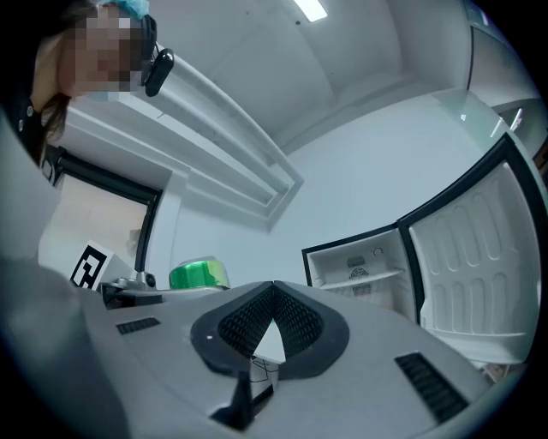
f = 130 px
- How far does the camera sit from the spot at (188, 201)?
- It's 33.0 in away.
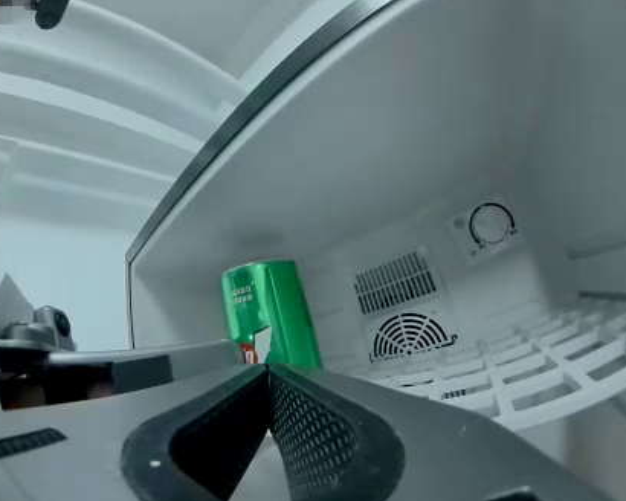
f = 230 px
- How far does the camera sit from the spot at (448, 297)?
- It's 8.9 in away.
